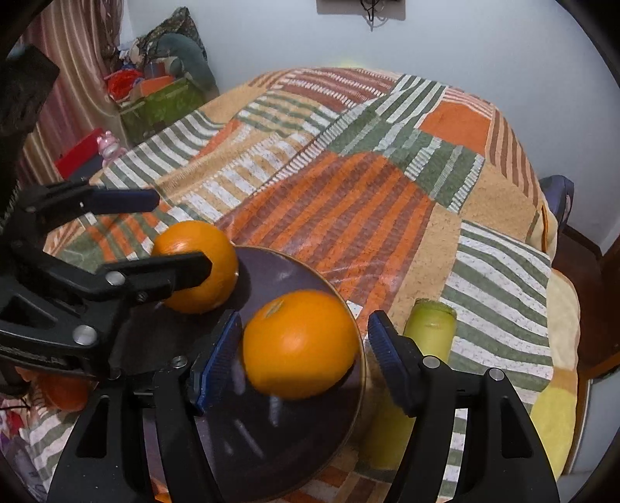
Let me know the depth of the spot at pixel (x=418, y=382).
about 65 millimeters

closer one? the spot at pixel (x=446, y=221) / the spot at pixel (x=345, y=163)
the spot at pixel (x=446, y=221)

If I drew a straight line from the spot at pixel (x=330, y=215) to the spot at pixel (x=418, y=382), how long would it be?
about 177 millimeters

Measure how far the spot at pixel (x=345, y=163) and the spot at pixel (x=148, y=110) are from each other.
about 1362 millimeters

